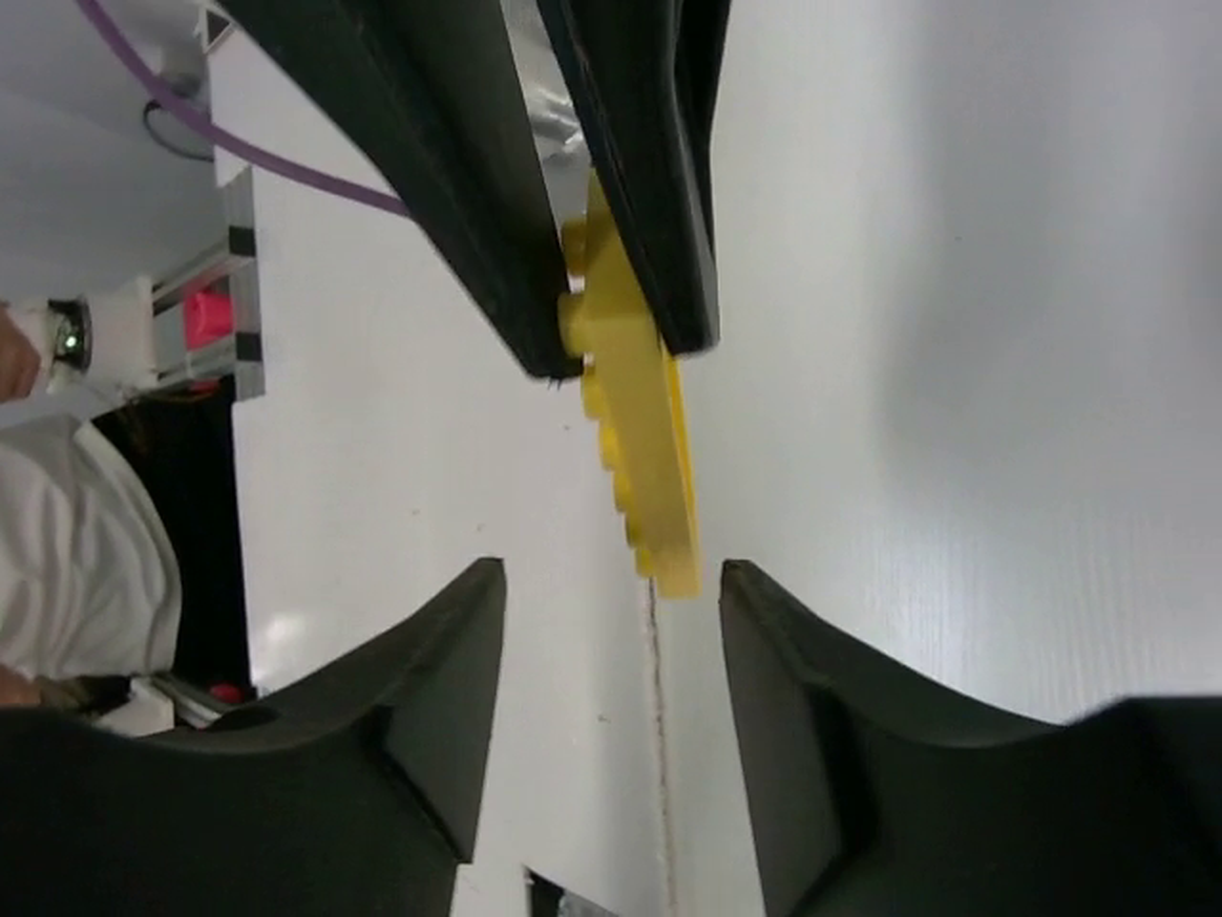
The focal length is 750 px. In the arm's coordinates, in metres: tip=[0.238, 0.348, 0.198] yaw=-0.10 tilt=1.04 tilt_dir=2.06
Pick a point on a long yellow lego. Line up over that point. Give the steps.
Long yellow lego: pixel (631, 381)
Going straight down, the gripper lands at: (664, 565)
Offset right in the picture ≈ 0.029 m, ignoring height (the point only appears left of the landing spot because of the viewpoint)
Offset up in the picture ≈ 0.036 m
Picture right, in the arm's axes = (cos(yaw), sin(yaw)) = (cos(-0.10), sin(-0.10)) = (0.995, -0.100)
Picture up, in the arm's axes = (-sin(yaw), cos(yaw)) = (0.100, 0.995)
Move = offset right × picture right + offset up × picture up = 0.029 × (0.995, -0.100) + 0.036 × (0.100, 0.995) = (0.032, 0.033) m
Goal = tip + move = (0.238, 0.348) + (0.032, 0.033) = (0.270, 0.381) m
Distance to move = √(0.032² + 0.033²) = 0.046 m
Lined up before the move (within 0.02 m)? 0.046 ≥ 0.02, so no
